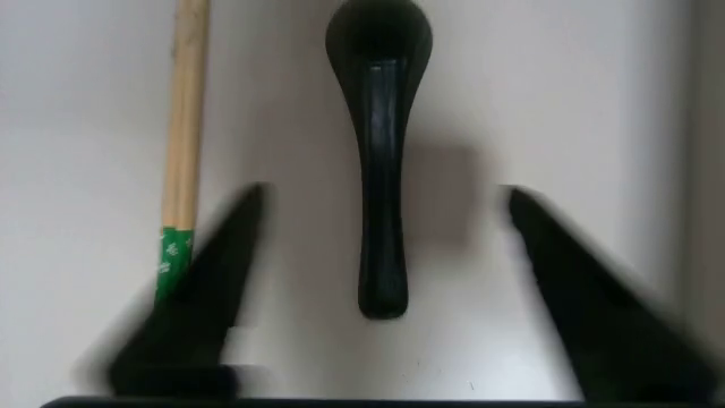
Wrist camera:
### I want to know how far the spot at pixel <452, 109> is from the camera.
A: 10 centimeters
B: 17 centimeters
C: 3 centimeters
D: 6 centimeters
B

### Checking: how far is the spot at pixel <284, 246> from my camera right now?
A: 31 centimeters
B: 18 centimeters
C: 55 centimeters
B

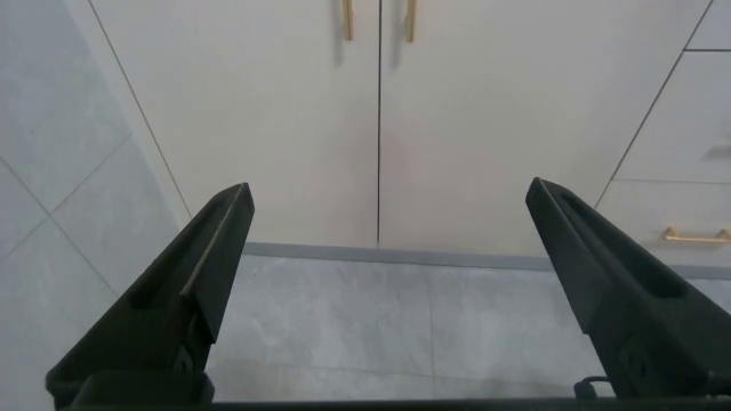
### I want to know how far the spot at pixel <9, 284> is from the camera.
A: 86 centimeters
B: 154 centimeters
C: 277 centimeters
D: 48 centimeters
D

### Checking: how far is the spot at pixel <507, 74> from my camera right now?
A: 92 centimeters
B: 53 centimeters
B

